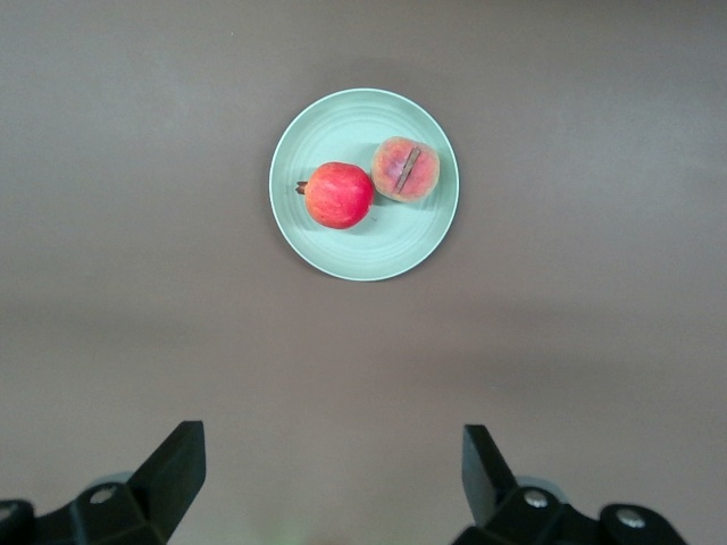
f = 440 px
which direction should the robot hand go, and how much, to face the red-yellow fruit at (404, 165) straight on
Just 0.056 m right and 0.141 m up.
Does the TCP fall short of the green plate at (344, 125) after 0.82 m along its heading? True or false?
false
how far away is the red-yellow fruit at (404, 165) from the camera in this shot
I'd say 0.476 m.
In the gripper's frame of reference, is the green plate up or down from the jaws' axis, and how much?
The green plate is 0.195 m up.
